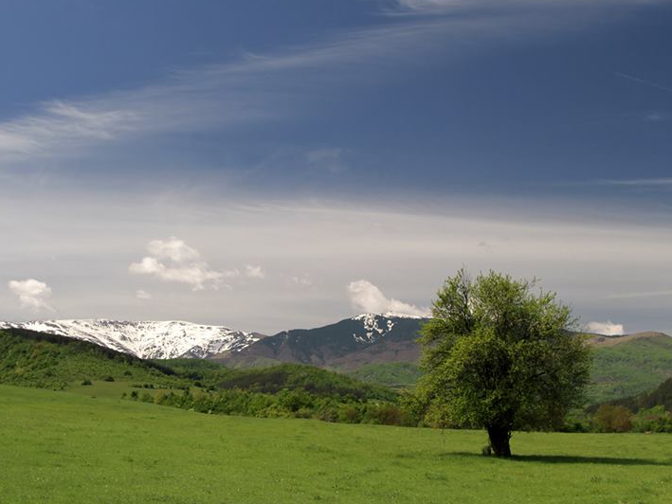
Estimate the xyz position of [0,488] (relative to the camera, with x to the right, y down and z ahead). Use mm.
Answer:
(-17318, 12249, 34637)

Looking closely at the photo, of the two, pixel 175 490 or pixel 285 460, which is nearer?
pixel 175 490

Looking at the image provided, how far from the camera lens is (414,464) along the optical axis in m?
54.3

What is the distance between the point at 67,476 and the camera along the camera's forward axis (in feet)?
132

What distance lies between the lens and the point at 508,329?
5885 cm

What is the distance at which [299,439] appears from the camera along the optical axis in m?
76.0

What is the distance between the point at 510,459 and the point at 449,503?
23864mm

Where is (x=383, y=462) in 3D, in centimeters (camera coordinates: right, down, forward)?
(402, 1780, 5545)

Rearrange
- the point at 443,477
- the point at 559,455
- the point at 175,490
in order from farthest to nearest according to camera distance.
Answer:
the point at 559,455 → the point at 443,477 → the point at 175,490

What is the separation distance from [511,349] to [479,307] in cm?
563

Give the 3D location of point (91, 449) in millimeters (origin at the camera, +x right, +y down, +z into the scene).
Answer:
(-19452, 15788, 53180)

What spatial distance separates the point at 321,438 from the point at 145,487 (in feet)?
139

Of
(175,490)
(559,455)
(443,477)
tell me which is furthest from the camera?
(559,455)

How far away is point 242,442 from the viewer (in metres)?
67.6

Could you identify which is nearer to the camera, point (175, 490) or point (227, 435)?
point (175, 490)

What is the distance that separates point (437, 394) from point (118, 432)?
33.1m

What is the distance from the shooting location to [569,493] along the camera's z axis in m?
39.8

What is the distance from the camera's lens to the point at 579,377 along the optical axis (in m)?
56.4

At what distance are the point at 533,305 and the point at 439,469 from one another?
55.3 ft

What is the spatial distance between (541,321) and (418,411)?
13.7 metres

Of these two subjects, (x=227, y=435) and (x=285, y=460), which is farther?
(x=227, y=435)

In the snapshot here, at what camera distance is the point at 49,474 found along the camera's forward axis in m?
40.2

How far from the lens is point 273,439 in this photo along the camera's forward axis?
74257 mm
